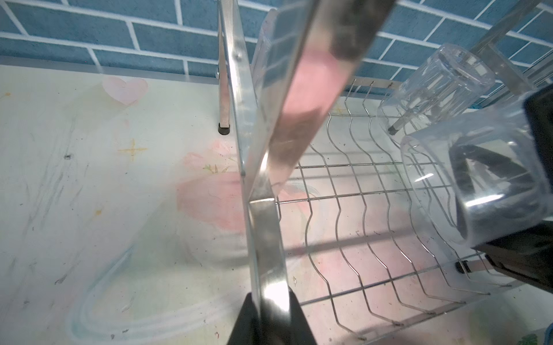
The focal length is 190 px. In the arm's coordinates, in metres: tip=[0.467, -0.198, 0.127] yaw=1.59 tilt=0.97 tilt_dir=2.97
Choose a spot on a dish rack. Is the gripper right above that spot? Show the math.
Dish rack: pixel (373, 271)
Going straight down, the gripper lands at: (267, 300)
Offset right in the image ≈ 0.167 m
Offset up in the image ≈ 0.026 m
Image right, in the arm's axes = (cos(yaw), sin(yaw)) = (cos(1.59), sin(1.59)) = (-0.019, 1.000)
Image up, in the arm's axes = (-sin(yaw), cos(yaw)) = (-1.000, -0.019)
Move = offset right * image right + offset up * image up = 0.167 * (-0.019, 1.000) + 0.026 * (-1.000, -0.019) = (-0.029, 0.167) m
Goal = tip + move = (0.467, -0.198) + (-0.029, 0.167) = (0.438, -0.031) m
Length of the move = sqrt((-0.029)^2 + 0.167^2) = 0.169 m
Lined up (within 0.02 m)? 0.169 >= 0.02, so no
